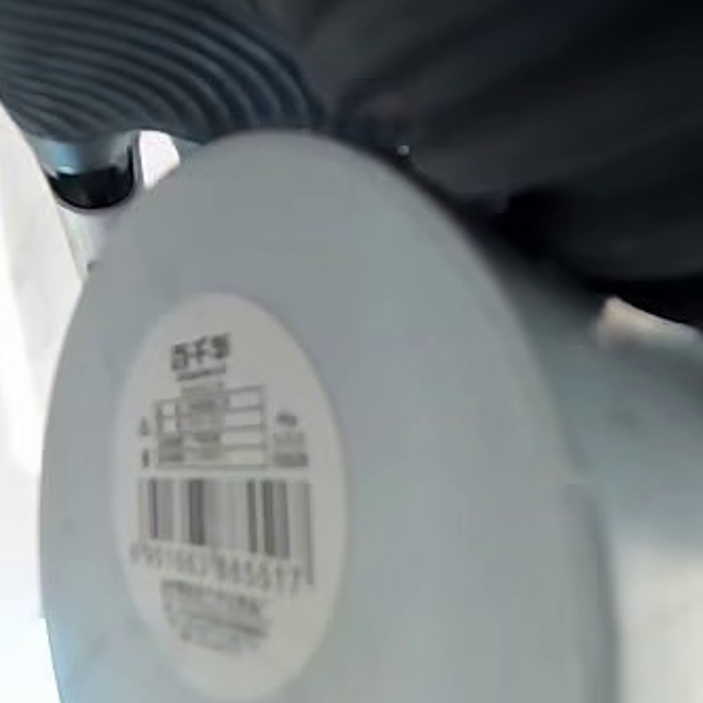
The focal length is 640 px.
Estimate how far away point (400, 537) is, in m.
0.063
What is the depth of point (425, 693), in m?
0.061
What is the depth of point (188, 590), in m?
0.081
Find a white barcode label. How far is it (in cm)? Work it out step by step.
Position in the image: (231, 473)
Edges: (230, 296), (230, 699)
Apparent span = 699 − 296 = 403 px
Real span ≈ 4.8 cm
Distance = focal length × real span / apparent span = 640 × 4.8 / 403 = 7.6 cm
